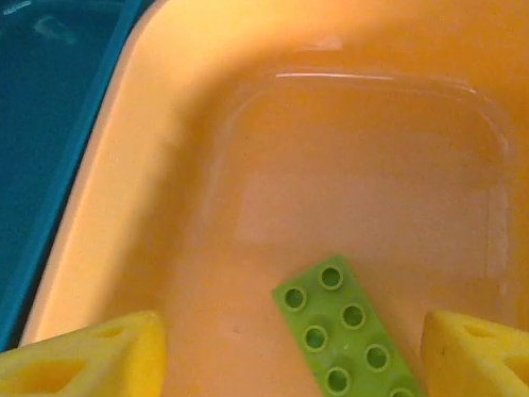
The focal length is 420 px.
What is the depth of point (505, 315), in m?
0.154
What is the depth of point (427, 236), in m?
0.170
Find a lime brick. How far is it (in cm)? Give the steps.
Position in the image: (351, 350)
Edges: (312, 374), (385, 331)
Span in pixels = √((385 - 312)² + (374 - 331)²) = 85 px
True span ≈ 3.1 cm
Depth = focal length · true span / span in pixels = 420 · 3.1 / 85 = 15.3 cm
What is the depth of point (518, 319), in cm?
15.2
